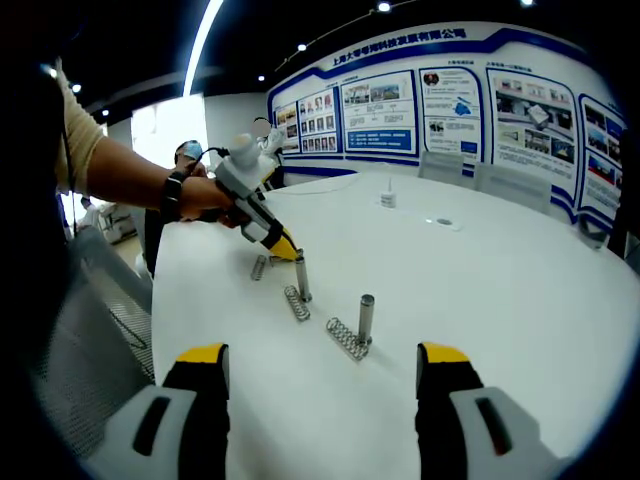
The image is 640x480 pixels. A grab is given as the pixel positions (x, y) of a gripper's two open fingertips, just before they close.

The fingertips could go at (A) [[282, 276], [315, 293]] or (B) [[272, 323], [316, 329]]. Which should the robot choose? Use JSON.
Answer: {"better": "A", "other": "misses"}

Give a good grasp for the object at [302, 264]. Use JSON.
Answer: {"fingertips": [[291, 279], [312, 276]]}

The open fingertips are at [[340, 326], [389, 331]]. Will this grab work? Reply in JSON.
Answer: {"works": true}

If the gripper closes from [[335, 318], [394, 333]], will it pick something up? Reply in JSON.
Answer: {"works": true}

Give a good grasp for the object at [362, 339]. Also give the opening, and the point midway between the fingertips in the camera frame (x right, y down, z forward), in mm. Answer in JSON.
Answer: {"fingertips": [[345, 328], [383, 333]], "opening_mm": 34, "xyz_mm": [36, 73, 171]}

